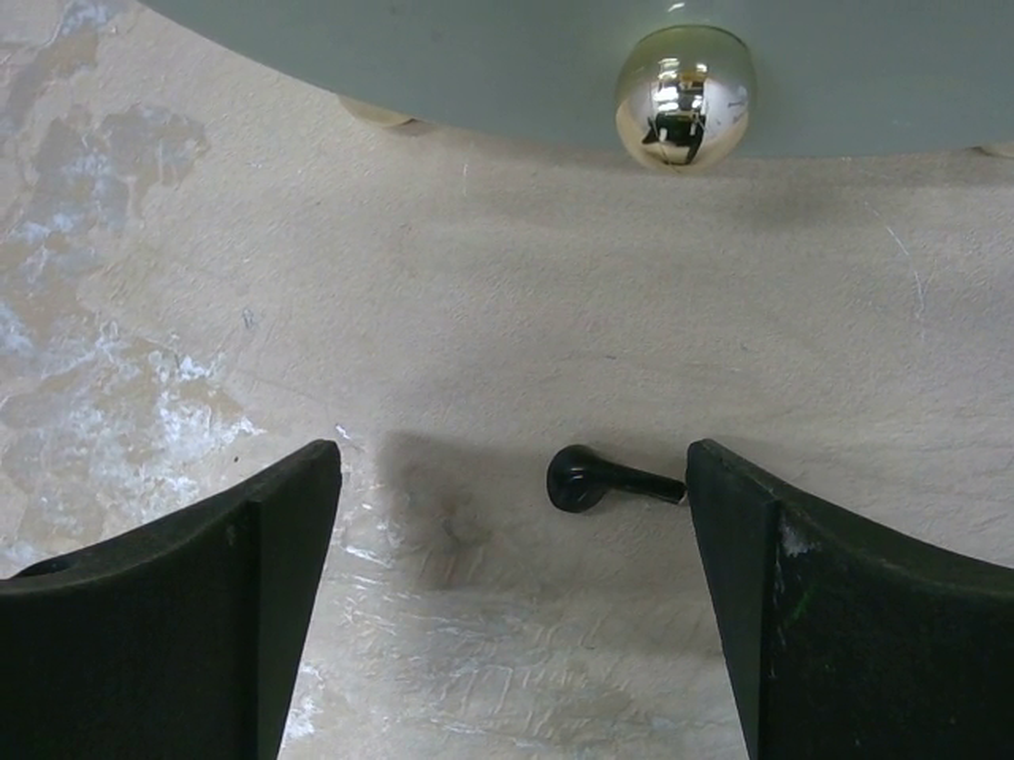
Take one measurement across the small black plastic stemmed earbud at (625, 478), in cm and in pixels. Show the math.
Actual size ≈ 3.0 cm
Endpoints: (547, 478), (670, 478)
Size in the image = 670 − 547 = 123 px
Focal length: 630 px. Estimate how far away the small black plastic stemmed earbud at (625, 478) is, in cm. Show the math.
Distance = focal length × actual size / size in the image = 630 × 3.0 / 123 = 15.4 cm
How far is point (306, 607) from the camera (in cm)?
12.6
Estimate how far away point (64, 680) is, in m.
0.061
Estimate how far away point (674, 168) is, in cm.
10.4
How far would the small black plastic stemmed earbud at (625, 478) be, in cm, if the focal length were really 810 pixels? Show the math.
Distance = focal length × actual size / size in the image = 810 × 3.0 / 123 = 19.8 cm
